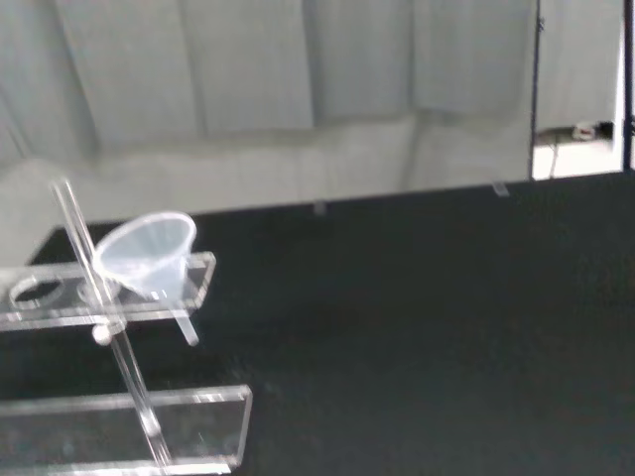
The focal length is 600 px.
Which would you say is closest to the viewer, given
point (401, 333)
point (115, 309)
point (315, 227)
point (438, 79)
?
point (115, 309)

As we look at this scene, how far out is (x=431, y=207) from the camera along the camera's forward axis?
38.23 inches

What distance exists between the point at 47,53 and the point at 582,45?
1.090m

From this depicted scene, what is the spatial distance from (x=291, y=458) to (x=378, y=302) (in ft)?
0.829

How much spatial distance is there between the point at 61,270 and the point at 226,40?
75.9 centimetres

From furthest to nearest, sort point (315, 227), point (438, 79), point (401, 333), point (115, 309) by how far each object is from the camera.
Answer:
1. point (438, 79)
2. point (315, 227)
3. point (401, 333)
4. point (115, 309)

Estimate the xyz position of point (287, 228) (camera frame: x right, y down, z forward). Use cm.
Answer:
(-5.3, -1.7, 96.9)

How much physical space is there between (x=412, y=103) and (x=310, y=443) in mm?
869

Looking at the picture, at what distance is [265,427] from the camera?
0.625 meters

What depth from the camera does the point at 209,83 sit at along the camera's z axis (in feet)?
4.080

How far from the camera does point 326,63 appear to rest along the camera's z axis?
4.041 feet

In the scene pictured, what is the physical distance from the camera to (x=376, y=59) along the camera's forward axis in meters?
1.229

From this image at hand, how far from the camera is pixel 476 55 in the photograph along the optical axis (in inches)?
48.37

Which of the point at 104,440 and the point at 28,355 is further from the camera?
the point at 28,355

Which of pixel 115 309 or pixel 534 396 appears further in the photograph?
pixel 534 396

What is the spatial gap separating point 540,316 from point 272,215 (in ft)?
1.525

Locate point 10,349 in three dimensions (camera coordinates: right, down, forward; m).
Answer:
(-0.397, 0.142, 0.784)

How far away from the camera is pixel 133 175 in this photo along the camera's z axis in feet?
4.513

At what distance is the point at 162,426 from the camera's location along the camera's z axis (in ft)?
2.096

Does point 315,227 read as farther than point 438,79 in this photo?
No

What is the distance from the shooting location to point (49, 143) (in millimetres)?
1315

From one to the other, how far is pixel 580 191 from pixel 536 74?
0.409 m

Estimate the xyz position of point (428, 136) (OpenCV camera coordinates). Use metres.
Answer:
(0.241, -0.229, 1.353)
